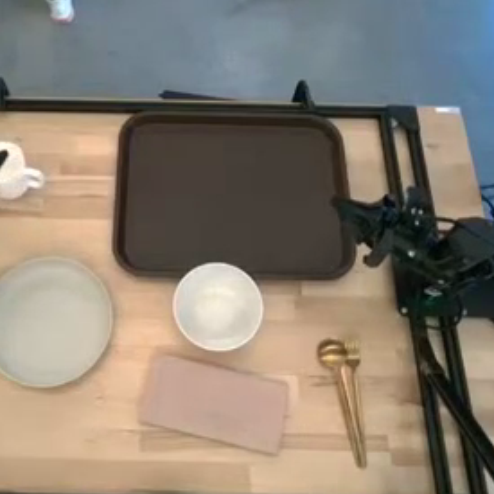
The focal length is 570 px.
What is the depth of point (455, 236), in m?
0.790
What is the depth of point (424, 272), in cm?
85.7
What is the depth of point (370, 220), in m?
0.855
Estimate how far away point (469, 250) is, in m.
0.772
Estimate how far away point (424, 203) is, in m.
0.813
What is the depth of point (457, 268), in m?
0.813
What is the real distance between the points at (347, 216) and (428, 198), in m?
0.116
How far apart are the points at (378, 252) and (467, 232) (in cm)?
12.0
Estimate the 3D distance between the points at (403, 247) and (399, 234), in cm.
2.0
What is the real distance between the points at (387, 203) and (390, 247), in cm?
18.0
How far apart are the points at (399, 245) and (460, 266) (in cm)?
8.6
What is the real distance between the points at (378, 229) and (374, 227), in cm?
0.6
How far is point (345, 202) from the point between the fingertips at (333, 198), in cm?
2.1
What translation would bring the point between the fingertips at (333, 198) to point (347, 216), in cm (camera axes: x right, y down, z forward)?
1.7, 2.8, -1.6
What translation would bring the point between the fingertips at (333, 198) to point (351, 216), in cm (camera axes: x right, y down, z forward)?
2.2, 2.7, -1.9
